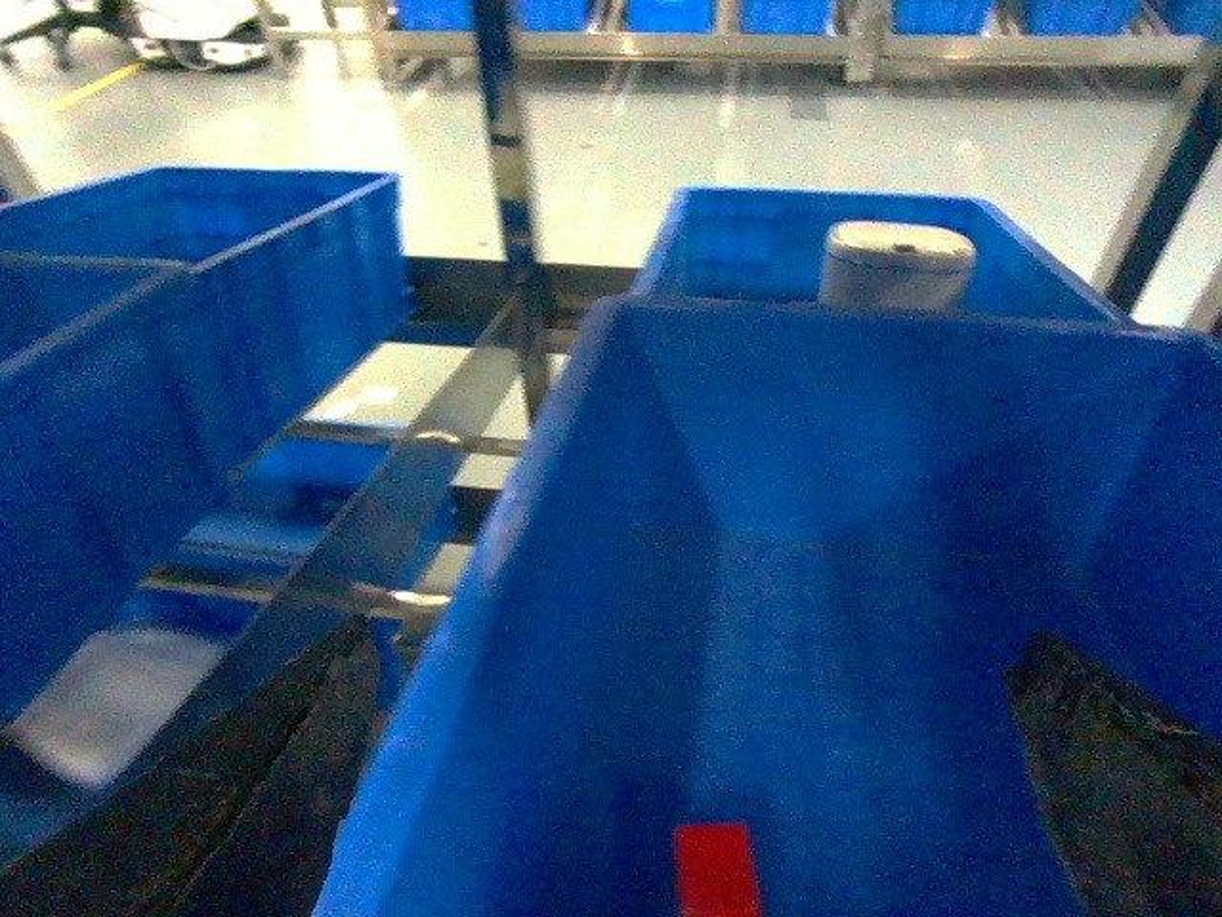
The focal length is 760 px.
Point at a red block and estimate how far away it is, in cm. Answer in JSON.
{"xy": [720, 870], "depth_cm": 30.9}
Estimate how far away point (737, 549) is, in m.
0.532
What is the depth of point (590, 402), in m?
0.381
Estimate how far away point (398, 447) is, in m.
0.583
